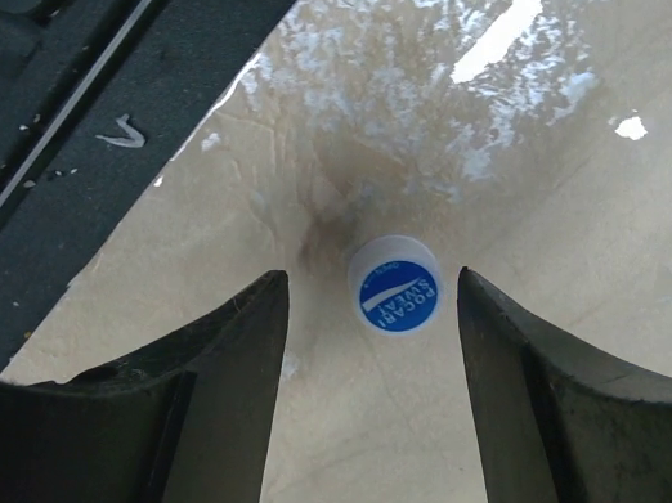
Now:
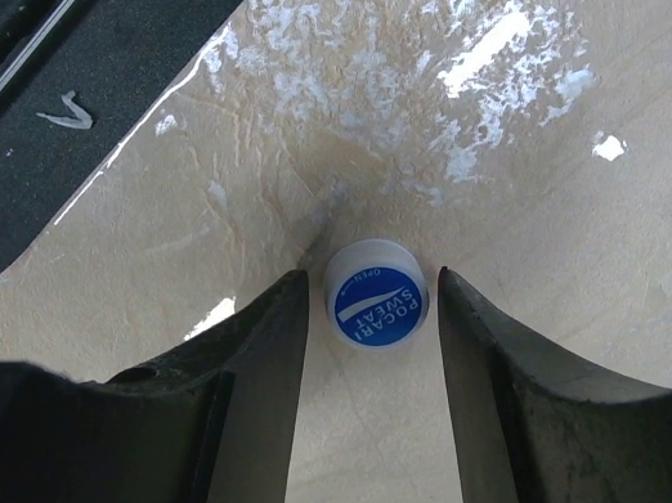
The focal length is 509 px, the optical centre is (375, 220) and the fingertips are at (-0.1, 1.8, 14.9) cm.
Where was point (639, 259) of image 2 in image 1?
[646, 244]
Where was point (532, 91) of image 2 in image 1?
[539, 95]
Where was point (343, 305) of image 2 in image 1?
[366, 296]
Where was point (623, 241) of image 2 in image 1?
[631, 228]
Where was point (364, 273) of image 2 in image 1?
[384, 267]
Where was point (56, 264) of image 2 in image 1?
[119, 268]
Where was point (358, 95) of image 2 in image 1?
[380, 107]
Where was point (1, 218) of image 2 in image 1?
[69, 229]
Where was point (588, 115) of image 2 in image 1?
[593, 113]
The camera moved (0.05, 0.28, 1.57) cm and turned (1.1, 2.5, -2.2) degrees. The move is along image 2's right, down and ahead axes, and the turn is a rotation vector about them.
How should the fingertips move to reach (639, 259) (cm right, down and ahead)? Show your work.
Same point in image 1: (646, 244)
Lens distortion: small
With the camera's turn undone = (646, 244) rotated by (-1.1, -2.5, 2.2) degrees = (617, 263)
Disparity in x = 617 - 639 = -22 px
Pixels from centre = 617 - 375 = 242 px
Depth = (focal length * move right - pixels from centre * move ahead) / disparity = (509 * 0.05 - 242 * 1.57) / (-22) = (25.45 - 379.94) / (-22) = -354.49 / (-22) = 16.1 cm
Right of the camera = (x - centre x) * depth / focal length = (639 - 375) * 16.1 / 509 = 8.4 cm
Down from the camera = (y - centre y) * depth / focal length = (259 - 220) * 16.1 / 509 = 1.2 cm
From the fingertips = (right, down, depth) - fingertips = (8.4, 1.2, 16.1) - (-0.1, 1.8, 14.9) = (8.5, -0.6, 1.2) cm
Between the fingers? no
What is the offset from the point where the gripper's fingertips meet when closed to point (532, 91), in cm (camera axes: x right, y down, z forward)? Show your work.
Same point in image 1: (539, 95)
Lens distortion: small
With the camera's turn undone = (539, 95) rotated by (-1.1, -2.5, 2.2) degrees = (519, 113)
Disparity in y = 113 - 91 = 22 px
Pixels from centre = 113 - 220 = -107 px
Depth = (focal length * move down - pixels from centre * move ahead) / disparity = (509 * 0.28 - (-107) * 1.57) / 22 = (142.52 - (-167.99)) / 22 = 310.51 / 22 = 14.1 cm
Right of the camera = (x - centre x) * depth / focal length = (532 - 375) * 14.1 / 509 = 4.3 cm
Down from the camera = (y - centre y) * depth / focal length = (91 - 220) * 14.1 / 509 = -3.6 cm
From the fingertips = (right, down, depth) - fingertips = (4.3, -3.6, 14.1) - (-0.1, 1.8, 14.9) = (4.4, -5.4, -0.8) cm
Between the fingers? no
